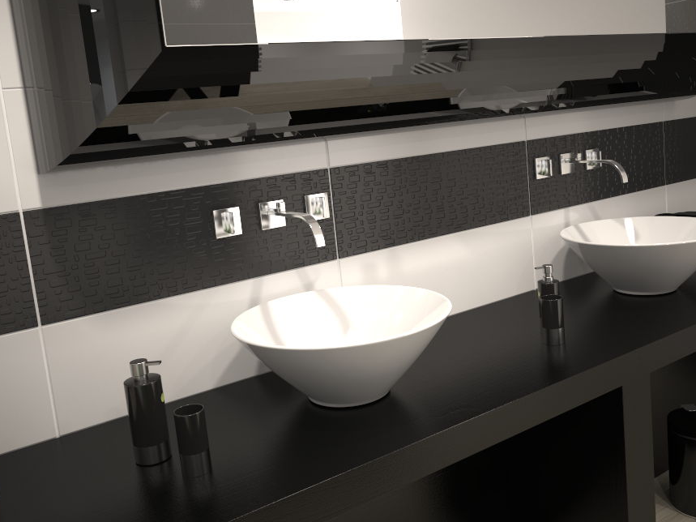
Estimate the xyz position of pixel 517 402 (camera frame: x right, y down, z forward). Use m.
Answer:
(0.40, 0.34, 1.72)

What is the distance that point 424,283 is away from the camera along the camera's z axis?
2391 millimetres

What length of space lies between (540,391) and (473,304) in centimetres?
78

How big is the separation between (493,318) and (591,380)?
552 mm

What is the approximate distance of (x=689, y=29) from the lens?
2.65m

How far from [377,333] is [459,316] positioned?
54cm

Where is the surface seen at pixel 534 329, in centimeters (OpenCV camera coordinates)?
(58, 21, 223)

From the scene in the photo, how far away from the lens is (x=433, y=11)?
1.96m

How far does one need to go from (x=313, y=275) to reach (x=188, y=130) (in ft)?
2.12

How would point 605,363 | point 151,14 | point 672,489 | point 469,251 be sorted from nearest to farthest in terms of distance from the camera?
point 151,14, point 605,363, point 469,251, point 672,489

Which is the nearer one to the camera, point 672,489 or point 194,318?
point 194,318

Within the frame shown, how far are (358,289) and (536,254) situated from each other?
0.91 meters

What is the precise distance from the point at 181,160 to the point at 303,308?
0.53 meters

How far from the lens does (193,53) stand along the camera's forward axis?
1.60m

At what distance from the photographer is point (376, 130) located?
2.07 metres

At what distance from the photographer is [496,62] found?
2132 millimetres

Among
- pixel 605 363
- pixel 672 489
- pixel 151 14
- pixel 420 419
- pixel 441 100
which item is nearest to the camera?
pixel 151 14

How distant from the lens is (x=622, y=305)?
239cm

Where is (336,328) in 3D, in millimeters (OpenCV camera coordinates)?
(-32, 190, 2034)

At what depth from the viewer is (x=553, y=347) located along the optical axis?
205 centimetres

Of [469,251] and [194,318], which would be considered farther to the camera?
[469,251]

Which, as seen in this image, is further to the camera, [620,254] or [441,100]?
[620,254]

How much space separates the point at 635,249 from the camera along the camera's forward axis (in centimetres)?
228
